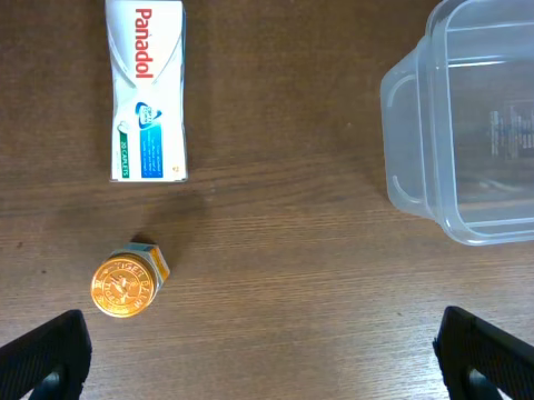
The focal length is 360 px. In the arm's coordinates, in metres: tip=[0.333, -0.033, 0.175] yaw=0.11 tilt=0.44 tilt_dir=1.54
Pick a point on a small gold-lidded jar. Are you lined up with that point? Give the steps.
Small gold-lidded jar: pixel (130, 276)
Spot straight below the gripper: (249, 239)
Offset right in the picture: about -0.074 m
Offset up in the picture: about -0.016 m
Picture right, in the arm's axes = (cos(yaw), sin(yaw)) = (cos(0.11), sin(0.11)) = (0.994, 0.110)
Picture up, in the arm's axes = (-sin(yaw), cos(yaw)) = (-0.110, 0.994)
Move = offset right * picture right + offset up * picture up = -0.074 * (0.994, 0.110) + (-0.016) * (-0.110, 0.994) = (-0.072, -0.024) m
New position = tip + move = (0.333, -0.033) + (-0.072, -0.024) = (0.261, -0.057) m
Length of the move = sqrt((-0.072)^2 + (-0.024)^2) = 0.076 m
Lined up (within 0.02 m)? 0.076 >= 0.02, so no
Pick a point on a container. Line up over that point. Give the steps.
Container: pixel (502, 93)
Spot straight below the gripper: (249, 239)
Offset right in the picture: about 0.204 m
Offset up in the picture: about 0.120 m
Picture right, in the arm's axes = (cos(yaw), sin(yaw)) = (cos(0.11), sin(0.11)) = (0.994, 0.110)
Picture up, in the arm's axes = (-sin(yaw), cos(yaw)) = (-0.110, 0.994)
Move = offset right * picture right + offset up * picture up = 0.204 * (0.994, 0.110) + 0.120 * (-0.110, 0.994) = (0.190, 0.142) m
New position = tip + move = (0.333, -0.033) + (0.190, 0.142) = (0.523, 0.109) m
Length of the move = sqrt(0.190^2 + 0.142^2) = 0.237 m
Lined up before moving (within 0.02 m)? 0.237 >= 0.02, so no
